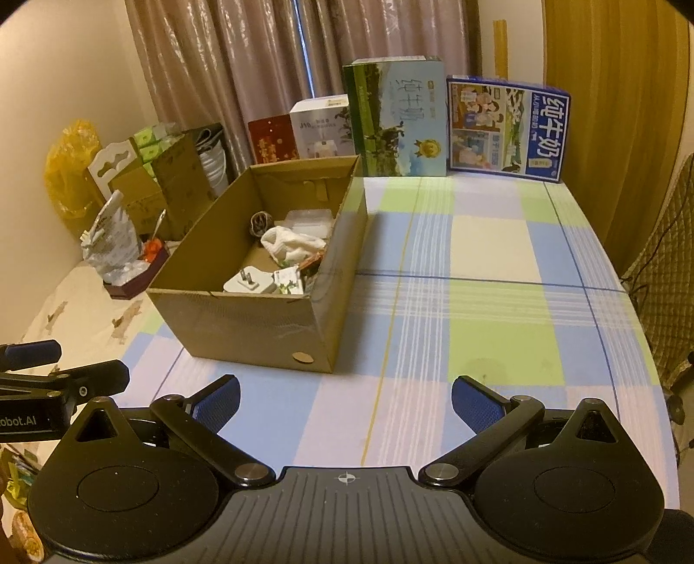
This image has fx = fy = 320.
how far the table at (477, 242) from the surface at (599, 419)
I'd say 490mm.
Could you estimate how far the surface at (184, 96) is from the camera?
I'd say 1482mm.
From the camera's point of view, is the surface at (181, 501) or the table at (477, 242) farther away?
The table at (477, 242) is farther.
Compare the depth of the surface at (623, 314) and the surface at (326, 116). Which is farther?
Farther: the surface at (326, 116)
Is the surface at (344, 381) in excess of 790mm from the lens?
no
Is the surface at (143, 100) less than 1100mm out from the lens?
no
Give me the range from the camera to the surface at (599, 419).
Roughly 64mm.
